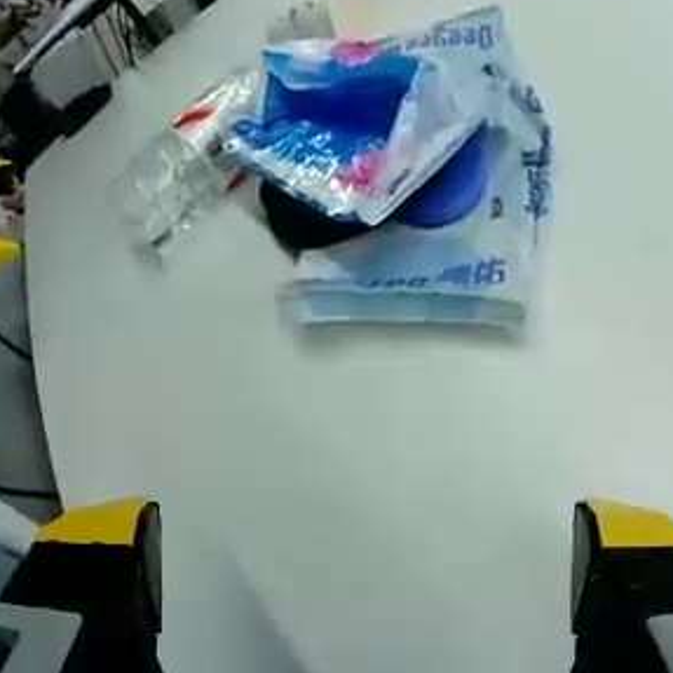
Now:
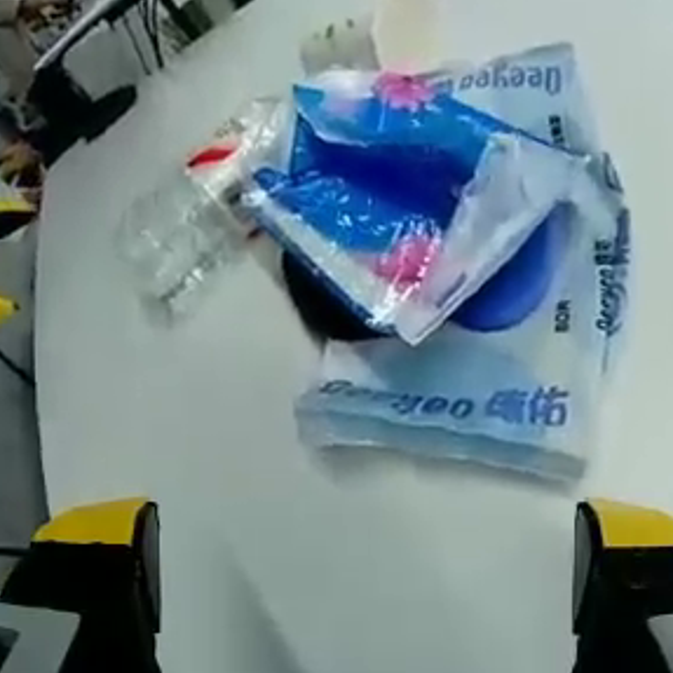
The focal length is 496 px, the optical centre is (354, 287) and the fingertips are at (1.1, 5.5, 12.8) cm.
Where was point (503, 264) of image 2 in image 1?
[442, 165]
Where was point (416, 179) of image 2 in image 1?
[368, 110]
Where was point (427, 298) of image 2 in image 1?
[380, 189]
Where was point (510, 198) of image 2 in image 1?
[442, 109]
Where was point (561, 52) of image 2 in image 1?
[491, 14]
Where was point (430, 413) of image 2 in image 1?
[390, 287]
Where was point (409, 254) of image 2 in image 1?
[363, 163]
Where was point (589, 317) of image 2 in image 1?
[519, 204]
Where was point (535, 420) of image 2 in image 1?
[479, 282]
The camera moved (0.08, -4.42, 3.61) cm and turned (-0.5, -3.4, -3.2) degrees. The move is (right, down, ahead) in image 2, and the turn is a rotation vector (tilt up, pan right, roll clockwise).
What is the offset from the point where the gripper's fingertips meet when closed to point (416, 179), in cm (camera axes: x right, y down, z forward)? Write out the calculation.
In image 1: (368, 110)
Lens distortion: too large to triangulate
Depth by eye ~ 18.0 cm
Right of the camera = (x - centre x) * depth / focal length = (416 - 354) * 18.0 / 496 = 2.2 cm
Down from the camera = (y - centre y) * depth / focal length = (179 - 287) * 18.0 / 496 = -3.9 cm
From the fingertips = (right, down, depth) - fingertips = (2.2, -3.9, 18.0) - (1.1, 5.5, 12.8) = (1.1, -9.4, 5.2) cm
Is that point where the fingertips would close? no
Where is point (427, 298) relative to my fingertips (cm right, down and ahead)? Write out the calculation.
In image 1: (380, 189)
Lens distortion: small
Without the rotation = (380, 189) rotated by (0.5, 3.4, 3.2) degrees = (415, 186)
Disparity in y = 186 - 298 = -112 px
Pixels from centre = 186 - 287 = -101 px
Depth = (focal length * move down - pixels from centre * move ahead) / disparity = (496 * (-4.42) - (-101) * 3.61) / (-112) = (-2192.32 - (-364.61)) / (-112) = -1827.71 / (-112) = 16.3 cm
Right of the camera = (x - centre x) * depth / focal length = (427 - 354) * 16.3 / 496 = 2.4 cm
Down from the camera = (y - centre y) * depth / focal length = (298 - 287) * 16.3 / 496 = 0.4 cm
From the fingertips = (right, down, depth) - fingertips = (2.4, 0.4, 16.3) - (1.1, 5.5, 12.8) = (1.3, -5.1, 3.5) cm
Is that point where the fingertips would close? no
